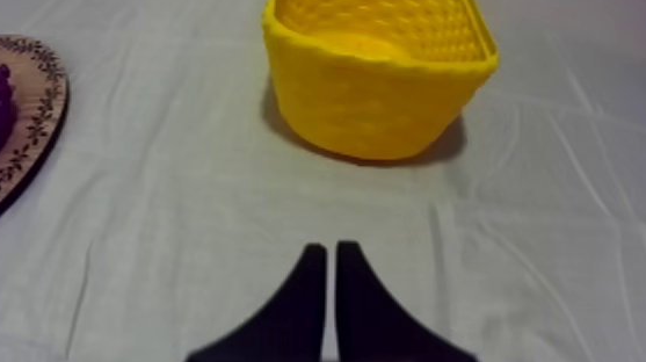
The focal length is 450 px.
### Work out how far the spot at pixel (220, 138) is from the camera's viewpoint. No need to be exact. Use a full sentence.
From the lens, the spot at pixel (220, 138) is about 0.36 m away.

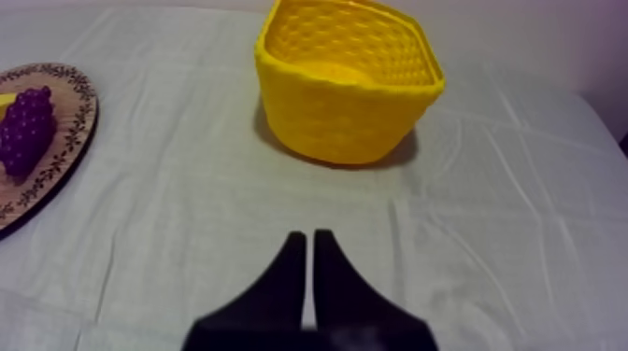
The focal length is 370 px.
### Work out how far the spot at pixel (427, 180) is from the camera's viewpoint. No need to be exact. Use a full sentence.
From the lens, the spot at pixel (427, 180) is about 0.38 m away.

